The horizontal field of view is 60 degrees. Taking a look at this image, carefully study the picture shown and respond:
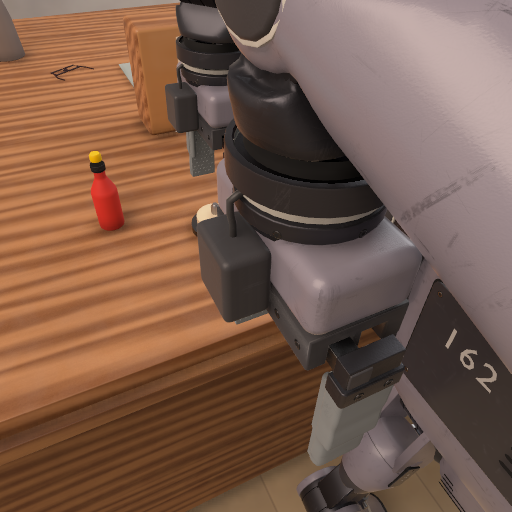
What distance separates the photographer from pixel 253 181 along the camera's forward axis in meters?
0.15

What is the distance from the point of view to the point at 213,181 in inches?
42.86

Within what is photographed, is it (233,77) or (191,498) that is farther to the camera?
(191,498)

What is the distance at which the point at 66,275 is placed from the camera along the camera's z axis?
84.9 cm

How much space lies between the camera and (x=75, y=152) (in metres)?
1.18

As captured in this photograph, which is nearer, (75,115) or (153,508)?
(153,508)

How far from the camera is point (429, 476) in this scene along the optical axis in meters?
1.41

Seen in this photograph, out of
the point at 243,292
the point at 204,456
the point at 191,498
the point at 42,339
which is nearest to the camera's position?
the point at 243,292

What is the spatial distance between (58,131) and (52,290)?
0.63 m

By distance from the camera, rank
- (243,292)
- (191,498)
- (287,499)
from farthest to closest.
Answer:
(287,499) > (191,498) > (243,292)

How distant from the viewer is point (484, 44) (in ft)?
0.28

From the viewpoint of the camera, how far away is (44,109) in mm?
1353

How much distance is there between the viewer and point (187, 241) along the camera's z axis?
92.6 centimetres

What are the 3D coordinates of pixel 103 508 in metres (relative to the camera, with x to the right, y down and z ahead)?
(-0.362, 0.600, 1.061)

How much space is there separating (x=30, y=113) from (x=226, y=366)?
1040mm

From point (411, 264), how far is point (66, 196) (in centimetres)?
100.9

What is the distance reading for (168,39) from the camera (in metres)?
1.10

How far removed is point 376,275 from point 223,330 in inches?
24.47

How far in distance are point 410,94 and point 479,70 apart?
0.01m

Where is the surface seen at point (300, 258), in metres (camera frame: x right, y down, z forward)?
(0.016, 0.001, 0.161)

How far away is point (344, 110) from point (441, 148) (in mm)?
27

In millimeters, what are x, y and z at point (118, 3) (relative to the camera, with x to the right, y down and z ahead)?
(-914, -1678, 2967)

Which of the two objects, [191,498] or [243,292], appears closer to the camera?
[243,292]
